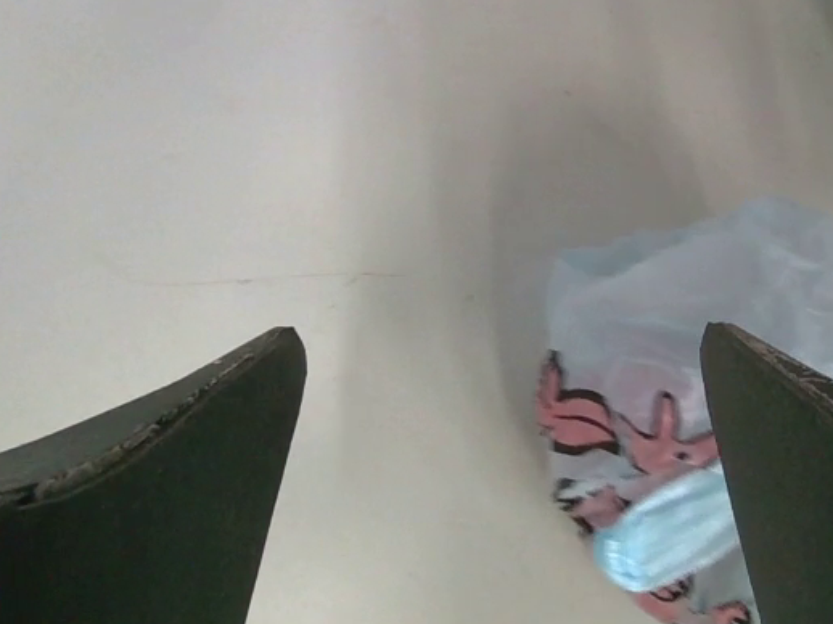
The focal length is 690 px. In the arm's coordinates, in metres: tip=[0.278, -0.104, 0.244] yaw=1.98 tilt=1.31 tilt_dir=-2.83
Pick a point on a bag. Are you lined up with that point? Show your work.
Bag: at (761, 269)
Where the gripper would land if lowered vertically: (348, 472)
Offset right in the picture ≈ 0.154 m
Offset up in the picture ≈ 0.075 m
Picture right, in the arm's axes = (cos(yaw), sin(yaw)) = (cos(1.98), sin(1.98)) = (-0.398, 0.917)
Picture up, in the arm's axes = (-sin(yaw), cos(yaw)) = (-0.917, -0.398)
Move = offset right × picture right + offset up × picture up = 0.154 × (-0.398, 0.917) + 0.075 × (-0.917, -0.398) = (-0.130, 0.111) m
Target = tip + move = (0.278, -0.104) + (-0.130, 0.111) = (0.148, 0.007) m
Distance to move = √((-0.130)² + 0.111²) = 0.171 m
Lined up (within 0.02 m)? 0.171 ≥ 0.02, so no
